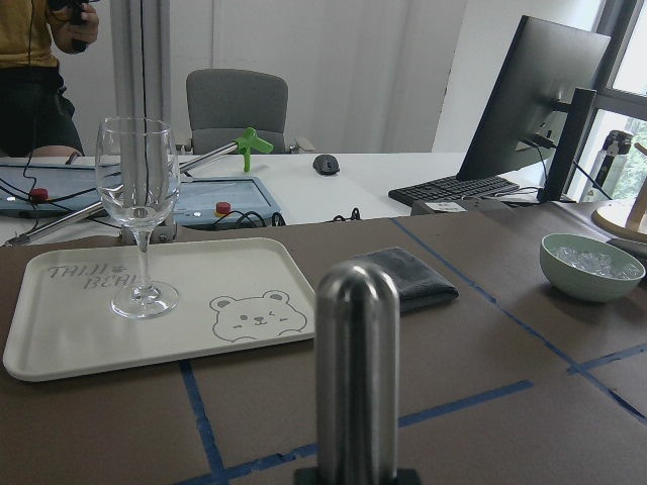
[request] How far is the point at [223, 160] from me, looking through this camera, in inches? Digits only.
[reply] 51.4
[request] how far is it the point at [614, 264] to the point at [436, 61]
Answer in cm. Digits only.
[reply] 177.4
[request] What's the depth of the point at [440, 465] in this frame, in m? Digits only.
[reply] 0.378
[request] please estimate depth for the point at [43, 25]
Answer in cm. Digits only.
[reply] 141.1
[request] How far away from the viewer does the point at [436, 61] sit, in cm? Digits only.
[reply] 220.3
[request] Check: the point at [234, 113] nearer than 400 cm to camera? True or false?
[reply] true
